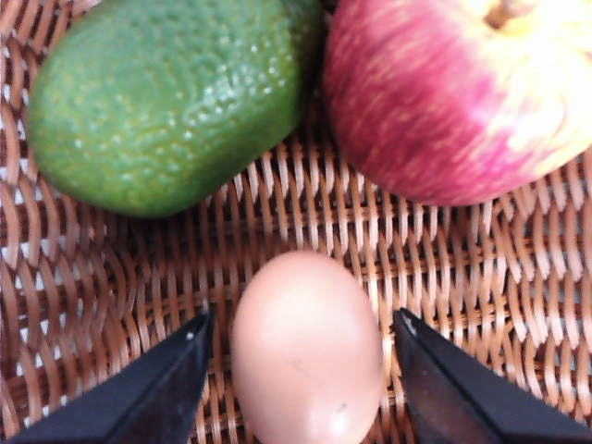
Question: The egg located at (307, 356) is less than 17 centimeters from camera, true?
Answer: yes

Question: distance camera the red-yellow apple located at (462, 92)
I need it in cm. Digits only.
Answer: 8.1

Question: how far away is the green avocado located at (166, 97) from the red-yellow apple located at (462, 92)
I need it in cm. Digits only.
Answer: 6.1

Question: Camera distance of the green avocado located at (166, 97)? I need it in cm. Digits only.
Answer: 9.1

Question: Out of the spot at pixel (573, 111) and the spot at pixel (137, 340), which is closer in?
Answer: spot at pixel (573, 111)

